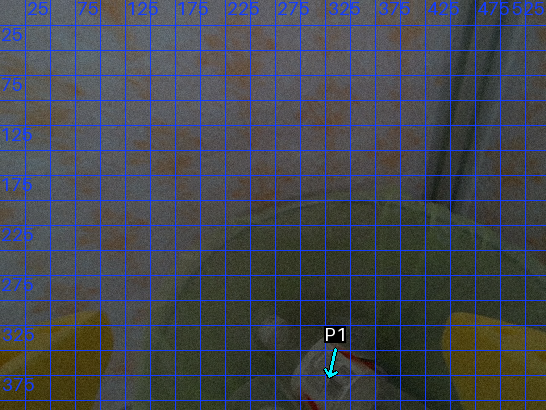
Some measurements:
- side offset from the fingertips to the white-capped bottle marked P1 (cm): right by 4.3
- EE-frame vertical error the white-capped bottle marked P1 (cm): down by 17.3
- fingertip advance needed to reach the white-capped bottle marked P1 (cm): 11.2
